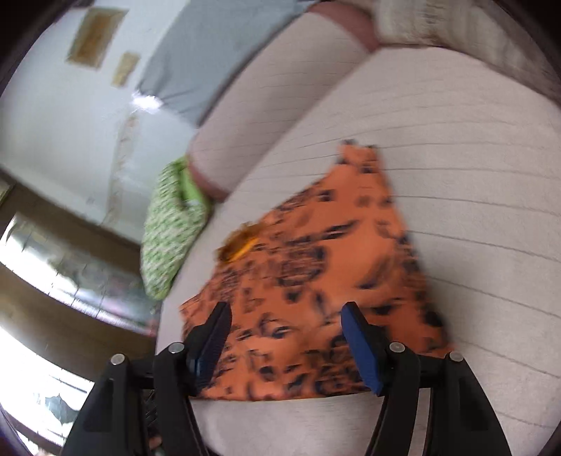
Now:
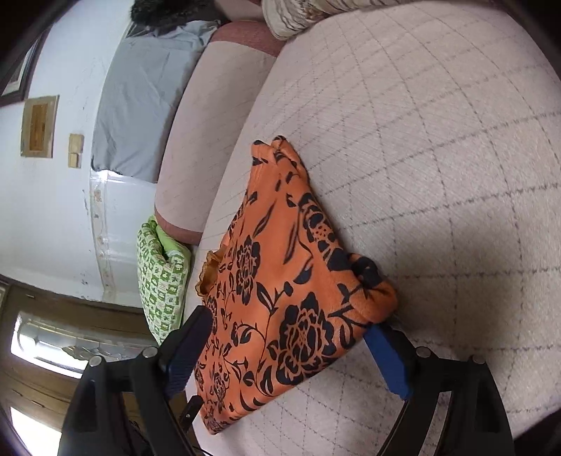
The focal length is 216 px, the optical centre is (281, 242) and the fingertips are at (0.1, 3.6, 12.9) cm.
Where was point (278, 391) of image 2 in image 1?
[306, 397]
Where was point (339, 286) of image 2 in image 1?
[426, 339]
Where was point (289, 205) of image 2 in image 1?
[380, 233]
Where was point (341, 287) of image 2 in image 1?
[428, 339]
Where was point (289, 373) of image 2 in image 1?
[330, 387]
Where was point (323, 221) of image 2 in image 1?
[423, 271]
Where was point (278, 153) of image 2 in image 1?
[370, 165]
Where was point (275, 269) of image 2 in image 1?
[345, 287]
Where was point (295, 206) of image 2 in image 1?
[387, 238]
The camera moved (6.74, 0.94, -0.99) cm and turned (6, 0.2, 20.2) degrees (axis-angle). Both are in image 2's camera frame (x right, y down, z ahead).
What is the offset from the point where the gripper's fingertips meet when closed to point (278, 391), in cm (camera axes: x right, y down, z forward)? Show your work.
Same point in image 1: (306, 397)
Lens distortion: too large to triangulate
Depth by eye ≈ 15.5 cm
Right of the camera ≈ -0.2 cm
Down from the camera ≈ 13.0 cm
From the fingertips = (right, down, depth) − fingertips = (-0.2, 13.0, 15.5) − (0.1, 3.6, 12.9) = (-0.3, 9.4, 2.6) cm
Between the fingers? no
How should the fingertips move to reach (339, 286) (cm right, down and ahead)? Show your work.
Same point in image 1: (426, 339)
Lens distortion: too large to triangulate
Depth by eye ≈ 12.0 cm
Right of the camera ≈ 3.4 cm
Down from the camera ≈ 2.5 cm
From the fingertips = (right, down, depth) − fingertips = (3.4, 2.5, 12.0) − (0.1, 3.6, 12.9) = (3.3, -1.1, -0.9) cm
Between the fingers? maybe
